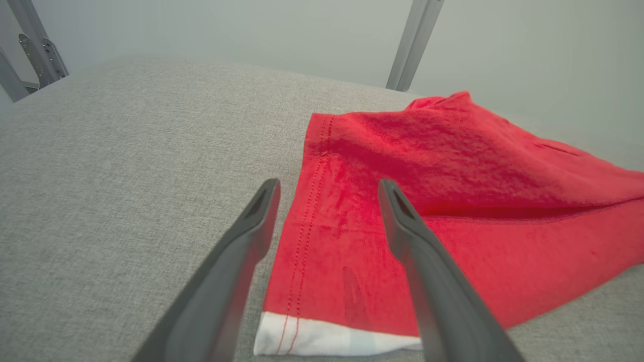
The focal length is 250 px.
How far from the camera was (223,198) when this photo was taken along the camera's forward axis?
178mm

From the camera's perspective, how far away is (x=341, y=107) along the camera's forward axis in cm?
29.7

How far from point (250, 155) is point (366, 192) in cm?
10.5

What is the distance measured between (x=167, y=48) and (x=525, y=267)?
2.758 ft

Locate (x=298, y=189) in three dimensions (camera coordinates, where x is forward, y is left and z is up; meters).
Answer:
(0.173, 0.016, -0.011)

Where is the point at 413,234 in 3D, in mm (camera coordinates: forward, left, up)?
(77, -29, -19)

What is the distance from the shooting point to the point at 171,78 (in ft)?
0.992

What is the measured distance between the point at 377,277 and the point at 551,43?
82.0 cm

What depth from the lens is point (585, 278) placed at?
0.152m

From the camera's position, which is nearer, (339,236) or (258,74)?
(339,236)

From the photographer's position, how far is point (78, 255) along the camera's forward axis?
0.138 meters

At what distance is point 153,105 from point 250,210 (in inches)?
9.28

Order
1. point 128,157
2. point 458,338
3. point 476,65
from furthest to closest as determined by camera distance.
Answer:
point 476,65, point 128,157, point 458,338

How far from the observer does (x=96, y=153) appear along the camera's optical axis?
195mm

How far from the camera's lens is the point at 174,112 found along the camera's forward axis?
0.806 ft

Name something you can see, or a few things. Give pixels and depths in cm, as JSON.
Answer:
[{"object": "garment", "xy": [428, 191], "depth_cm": 16.4}]

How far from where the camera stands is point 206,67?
13.46 inches

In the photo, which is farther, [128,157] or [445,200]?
[128,157]
